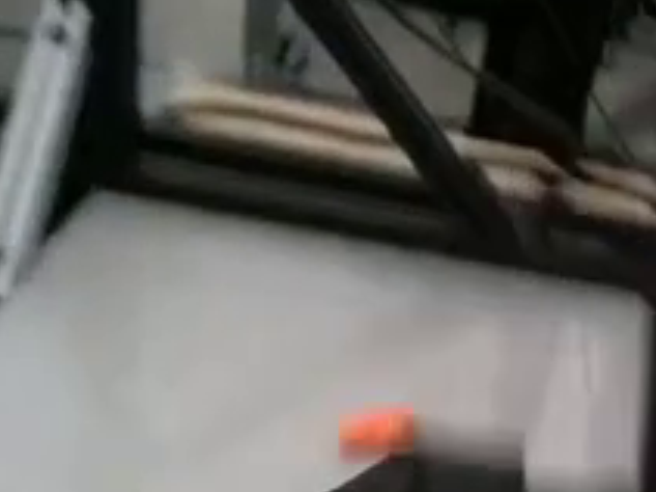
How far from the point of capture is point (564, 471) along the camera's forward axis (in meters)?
0.436

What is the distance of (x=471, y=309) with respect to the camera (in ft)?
1.773

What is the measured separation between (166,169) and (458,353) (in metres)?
0.197

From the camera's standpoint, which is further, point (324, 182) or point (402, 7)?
point (402, 7)

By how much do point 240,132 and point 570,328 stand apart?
0.230 meters

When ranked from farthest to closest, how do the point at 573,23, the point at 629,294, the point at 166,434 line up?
the point at 573,23 > the point at 629,294 > the point at 166,434

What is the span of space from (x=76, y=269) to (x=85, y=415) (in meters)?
0.107

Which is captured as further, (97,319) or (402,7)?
(402,7)

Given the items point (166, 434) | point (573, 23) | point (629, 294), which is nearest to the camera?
point (166, 434)

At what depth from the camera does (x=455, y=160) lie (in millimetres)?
555

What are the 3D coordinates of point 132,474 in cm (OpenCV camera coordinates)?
(-7.4, 9.0, 42.1)

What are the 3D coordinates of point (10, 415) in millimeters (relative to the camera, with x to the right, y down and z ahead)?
(-121, 68, 440)

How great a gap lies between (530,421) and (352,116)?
0.943 ft

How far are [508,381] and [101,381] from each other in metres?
0.182

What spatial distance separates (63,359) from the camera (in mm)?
474

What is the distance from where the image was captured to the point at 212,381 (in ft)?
1.550

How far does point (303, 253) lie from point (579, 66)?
18.76 inches

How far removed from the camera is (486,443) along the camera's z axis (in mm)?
448

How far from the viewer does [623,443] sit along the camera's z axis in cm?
45.7

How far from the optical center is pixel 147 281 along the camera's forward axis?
1.740ft

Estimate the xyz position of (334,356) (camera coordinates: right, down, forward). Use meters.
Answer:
(0.004, 0.053, 0.494)

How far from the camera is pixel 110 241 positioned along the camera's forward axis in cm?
55.6
